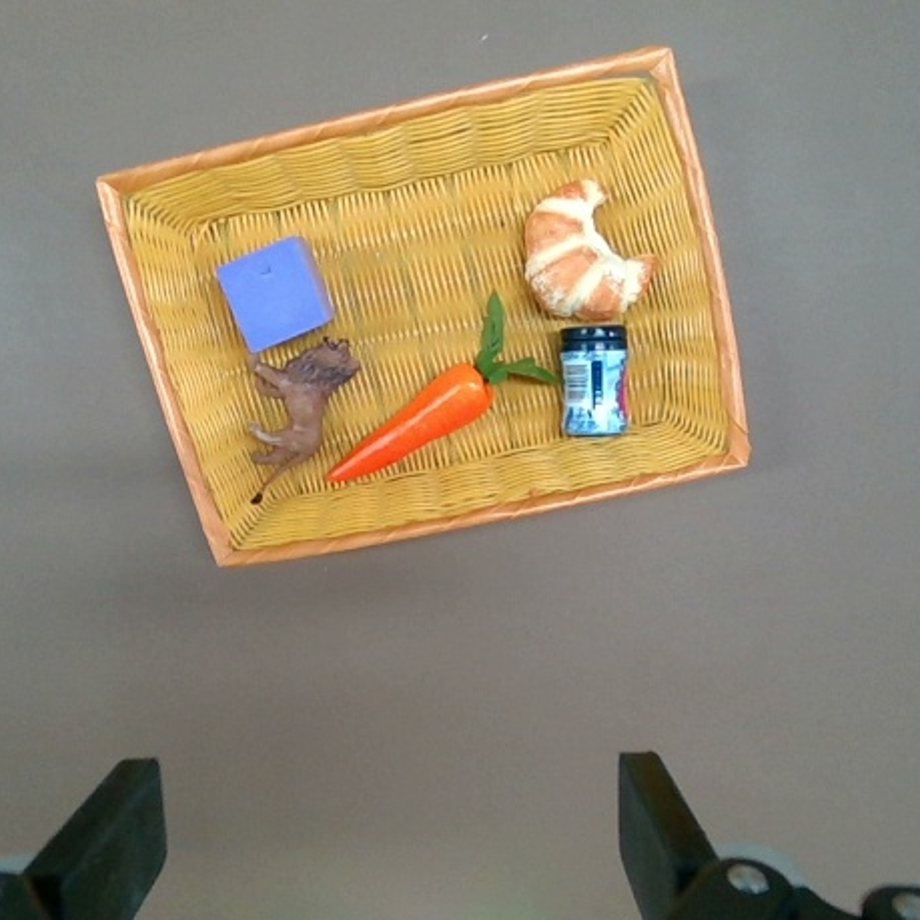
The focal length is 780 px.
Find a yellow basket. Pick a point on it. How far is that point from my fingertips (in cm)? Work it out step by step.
Where the fingertips would meet: pixel (394, 766), depth ≈ 16.4 cm
Yellow basket: pixel (179, 401), depth ≈ 53.1 cm
Ahead = object depth - fingertip depth = 53.1 - 16.4 = 36.7 cm
Right of the fingertips ≈ -17.2 cm
Down from the fingertips ≈ -11.6 cm
Total distance = √(ahead² + right² + down²) = √(36.7² + (-17.2)² + (-11.6)²) = 42.2 cm
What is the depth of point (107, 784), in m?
0.135
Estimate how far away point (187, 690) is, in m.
0.626
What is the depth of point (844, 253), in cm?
56.8
